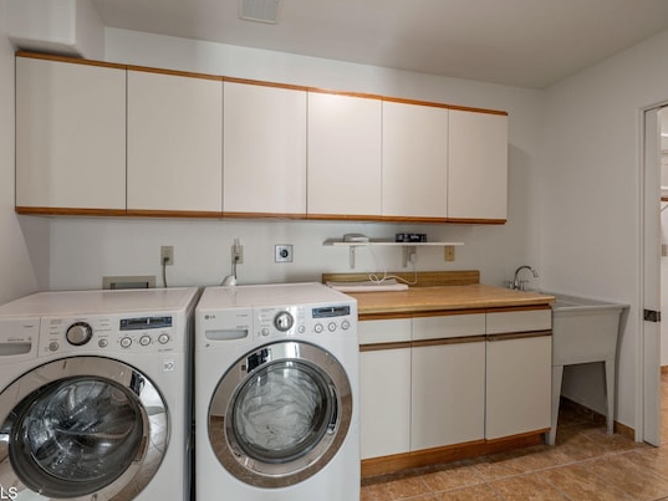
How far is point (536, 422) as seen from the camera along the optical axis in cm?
222

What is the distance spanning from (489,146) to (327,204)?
1.22m

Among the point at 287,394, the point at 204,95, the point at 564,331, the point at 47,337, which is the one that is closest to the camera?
the point at 47,337

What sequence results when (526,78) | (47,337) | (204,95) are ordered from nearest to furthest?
(47,337) → (204,95) → (526,78)

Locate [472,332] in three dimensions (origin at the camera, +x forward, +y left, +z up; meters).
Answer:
(2.07, -0.77, -0.46)

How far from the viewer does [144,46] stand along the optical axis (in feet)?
7.12

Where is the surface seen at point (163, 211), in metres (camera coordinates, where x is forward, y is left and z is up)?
(1.89, 0.89, 0.20)

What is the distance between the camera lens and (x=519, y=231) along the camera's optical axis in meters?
3.02

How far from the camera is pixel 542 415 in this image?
88.0 inches

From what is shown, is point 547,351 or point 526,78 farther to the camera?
point 526,78

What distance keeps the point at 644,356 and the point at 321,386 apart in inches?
84.2

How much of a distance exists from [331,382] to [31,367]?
1.08 metres

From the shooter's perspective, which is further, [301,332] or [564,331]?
[564,331]

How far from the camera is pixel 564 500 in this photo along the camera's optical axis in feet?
5.89

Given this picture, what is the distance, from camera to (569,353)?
2.33m

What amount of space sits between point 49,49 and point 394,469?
9.01ft

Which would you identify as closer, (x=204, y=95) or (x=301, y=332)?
(x=301, y=332)

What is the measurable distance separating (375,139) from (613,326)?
1968 millimetres

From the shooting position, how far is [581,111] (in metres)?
2.74

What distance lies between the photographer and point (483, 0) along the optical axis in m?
1.92

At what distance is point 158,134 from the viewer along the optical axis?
1.86 m

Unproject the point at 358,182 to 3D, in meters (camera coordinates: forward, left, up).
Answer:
(2.22, -0.15, 0.41)

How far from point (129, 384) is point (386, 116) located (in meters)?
1.94
